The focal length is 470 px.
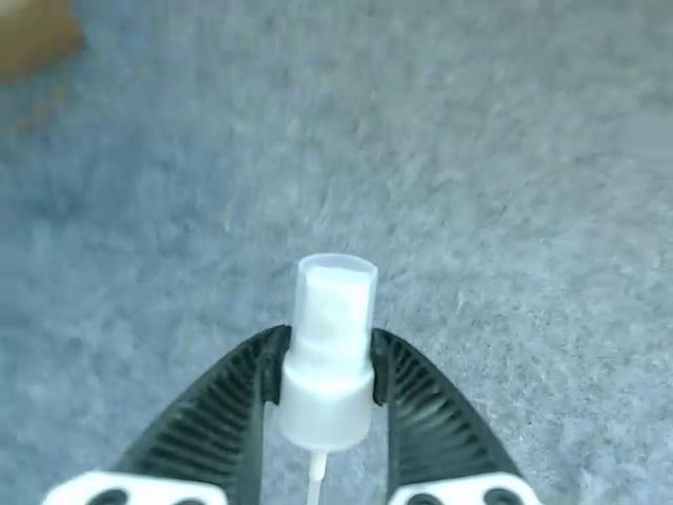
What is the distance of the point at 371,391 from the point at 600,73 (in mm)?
243

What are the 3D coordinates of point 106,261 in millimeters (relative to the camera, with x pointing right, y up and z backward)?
(-115, -4, -226)

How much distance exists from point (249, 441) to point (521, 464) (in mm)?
193

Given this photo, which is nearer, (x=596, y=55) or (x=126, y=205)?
(x=126, y=205)

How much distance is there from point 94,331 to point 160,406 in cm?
4.7

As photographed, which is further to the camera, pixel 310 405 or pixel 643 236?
pixel 643 236

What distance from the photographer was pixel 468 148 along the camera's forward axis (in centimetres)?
25.4

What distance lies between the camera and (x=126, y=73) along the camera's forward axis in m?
0.24

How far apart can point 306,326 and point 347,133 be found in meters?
0.16

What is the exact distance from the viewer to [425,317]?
241mm

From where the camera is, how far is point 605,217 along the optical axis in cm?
25.7

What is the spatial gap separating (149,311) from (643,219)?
0.856ft

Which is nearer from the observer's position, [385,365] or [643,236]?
[385,365]

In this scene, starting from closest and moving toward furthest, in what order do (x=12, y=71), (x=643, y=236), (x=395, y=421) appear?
(x=395, y=421) < (x=12, y=71) < (x=643, y=236)

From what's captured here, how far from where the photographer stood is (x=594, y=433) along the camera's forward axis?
0.793 feet

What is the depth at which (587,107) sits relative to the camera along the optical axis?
26.3 centimetres

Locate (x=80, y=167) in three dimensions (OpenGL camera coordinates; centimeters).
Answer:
(-12.9, 4.1, -22.9)

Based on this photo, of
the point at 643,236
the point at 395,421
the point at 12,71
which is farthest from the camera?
the point at 643,236

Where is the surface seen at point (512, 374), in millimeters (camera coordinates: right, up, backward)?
(83, -61, -242)

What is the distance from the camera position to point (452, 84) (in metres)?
0.26

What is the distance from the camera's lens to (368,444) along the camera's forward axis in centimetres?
23.1

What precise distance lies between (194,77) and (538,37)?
18.8 cm

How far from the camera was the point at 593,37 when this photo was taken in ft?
0.88
